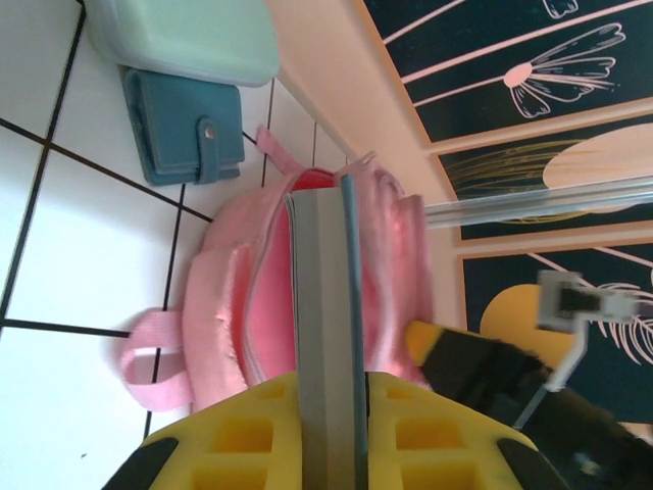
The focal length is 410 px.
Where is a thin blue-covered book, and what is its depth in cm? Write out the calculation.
Pixel: (327, 287)
Edge pixels: (296, 335), (361, 332)
Span in the image = sqrt((361 - 296)^2 + (335 - 332)^2) = 65 px
True span: about 1.1 cm
Distance from the camera = focal length * true span / span in the image = 410 * 1.1 / 65 = 6.9 cm
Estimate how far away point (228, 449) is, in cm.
7.0
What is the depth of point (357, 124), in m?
0.600
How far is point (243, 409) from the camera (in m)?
0.072
